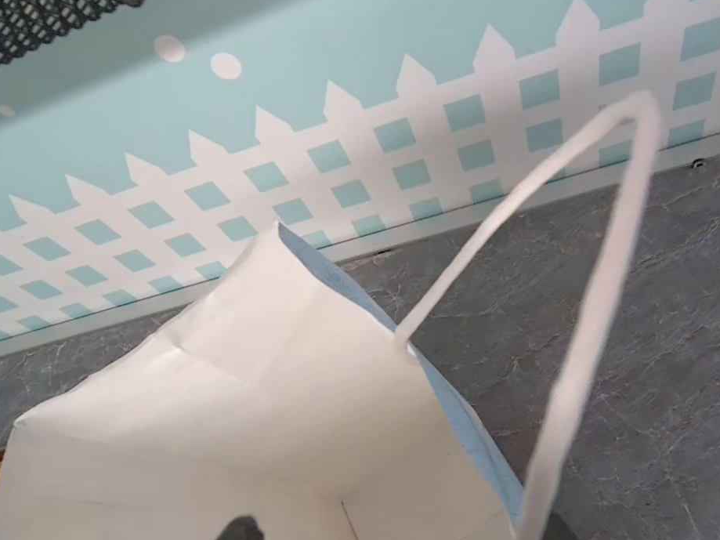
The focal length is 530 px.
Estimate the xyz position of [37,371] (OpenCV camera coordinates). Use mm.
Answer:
(-341, 100, 591)

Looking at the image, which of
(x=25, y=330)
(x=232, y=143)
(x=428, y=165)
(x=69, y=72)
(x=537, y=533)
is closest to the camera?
(x=537, y=533)

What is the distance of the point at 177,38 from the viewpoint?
35.7cm

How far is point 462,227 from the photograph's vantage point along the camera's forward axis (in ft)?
1.571

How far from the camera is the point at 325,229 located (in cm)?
52.8

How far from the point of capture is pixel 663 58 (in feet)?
1.237

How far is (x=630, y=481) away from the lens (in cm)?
33.9

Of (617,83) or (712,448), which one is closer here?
(712,448)

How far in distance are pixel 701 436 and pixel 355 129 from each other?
32.3 centimetres

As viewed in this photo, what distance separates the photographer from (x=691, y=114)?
42.2 cm

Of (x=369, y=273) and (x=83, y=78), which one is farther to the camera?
(x=369, y=273)

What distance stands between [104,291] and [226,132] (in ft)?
0.907

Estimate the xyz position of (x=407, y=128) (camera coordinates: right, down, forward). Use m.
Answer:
(0.040, -0.109, 0.425)

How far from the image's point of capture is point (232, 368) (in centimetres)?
22.5

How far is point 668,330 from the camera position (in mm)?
369

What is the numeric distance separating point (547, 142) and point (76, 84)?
36.9 centimetres

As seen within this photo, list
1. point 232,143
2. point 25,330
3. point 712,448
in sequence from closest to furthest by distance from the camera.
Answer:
point 712,448 → point 232,143 → point 25,330

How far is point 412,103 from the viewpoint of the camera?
40.5cm

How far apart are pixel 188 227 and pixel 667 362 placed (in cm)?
42.6

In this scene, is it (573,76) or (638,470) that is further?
(573,76)

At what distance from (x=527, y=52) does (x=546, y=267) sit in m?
0.160

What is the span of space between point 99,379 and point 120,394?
1.2 centimetres

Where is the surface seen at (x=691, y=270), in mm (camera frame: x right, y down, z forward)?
(252, 0, 381)
